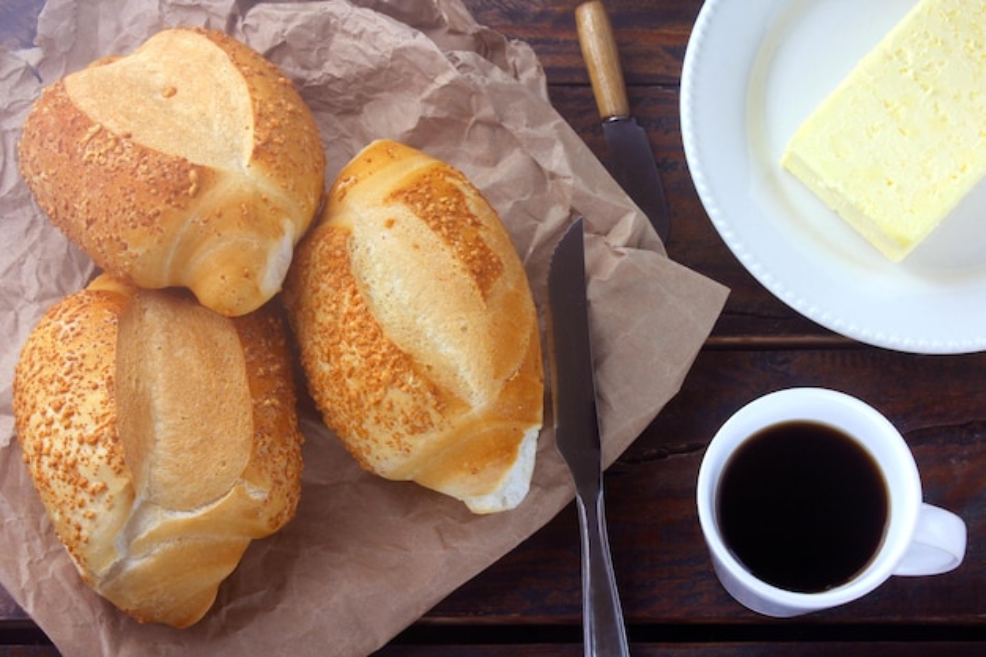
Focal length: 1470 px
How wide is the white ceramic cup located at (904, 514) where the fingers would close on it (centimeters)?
The true width of the white ceramic cup located at (904, 514) is 7.5 cm.
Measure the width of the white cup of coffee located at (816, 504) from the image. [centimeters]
From the image, the width of the white cup of coffee located at (816, 504) is estimated at 8.1 cm.
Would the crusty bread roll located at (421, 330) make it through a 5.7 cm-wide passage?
no
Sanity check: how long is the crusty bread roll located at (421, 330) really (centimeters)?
Measured end to end, the crusty bread roll located at (421, 330) is approximately 13.2 cm.
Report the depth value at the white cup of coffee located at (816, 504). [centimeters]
The range from the camera to the white cup of coffee located at (816, 504) is 52.6 cm.
